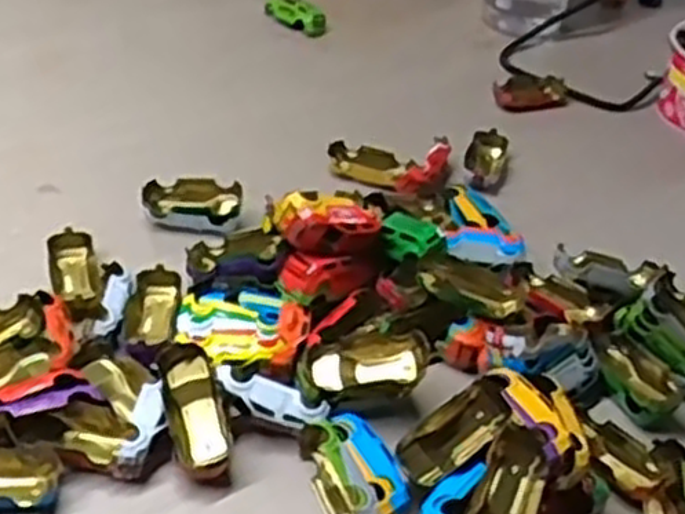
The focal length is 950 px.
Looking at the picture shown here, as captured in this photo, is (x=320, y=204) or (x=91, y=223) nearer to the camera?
(x=320, y=204)

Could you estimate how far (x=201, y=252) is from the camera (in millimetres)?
584

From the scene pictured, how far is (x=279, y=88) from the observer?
0.798 meters

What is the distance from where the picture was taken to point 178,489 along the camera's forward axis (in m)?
0.470

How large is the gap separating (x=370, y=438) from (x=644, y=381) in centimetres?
18.3

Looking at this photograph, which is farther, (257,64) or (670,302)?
(257,64)

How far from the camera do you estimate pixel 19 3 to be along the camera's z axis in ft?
2.906

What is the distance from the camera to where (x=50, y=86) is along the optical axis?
726 mm

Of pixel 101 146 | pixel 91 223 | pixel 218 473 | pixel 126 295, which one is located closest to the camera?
pixel 218 473

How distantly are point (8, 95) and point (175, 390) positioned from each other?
0.328 m

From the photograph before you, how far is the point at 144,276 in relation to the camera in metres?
0.563

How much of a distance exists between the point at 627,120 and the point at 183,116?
363 millimetres

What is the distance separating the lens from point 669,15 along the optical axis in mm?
945

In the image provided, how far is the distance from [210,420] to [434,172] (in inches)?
10.86

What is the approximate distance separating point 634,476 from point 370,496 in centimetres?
15.5

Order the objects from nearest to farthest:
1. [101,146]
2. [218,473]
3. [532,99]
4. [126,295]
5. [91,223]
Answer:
[218,473] → [126,295] → [91,223] → [101,146] → [532,99]

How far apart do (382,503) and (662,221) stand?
0.337 metres

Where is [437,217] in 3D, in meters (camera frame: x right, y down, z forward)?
(0.063, -0.026, 0.635)

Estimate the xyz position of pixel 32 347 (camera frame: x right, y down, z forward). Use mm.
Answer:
(-172, 50, 522)

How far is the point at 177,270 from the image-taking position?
56.8cm

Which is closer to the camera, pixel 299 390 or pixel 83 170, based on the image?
pixel 299 390

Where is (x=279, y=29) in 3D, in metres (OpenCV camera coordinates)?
(-0.058, -0.205, 0.869)

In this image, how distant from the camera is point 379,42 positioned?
2.878 ft
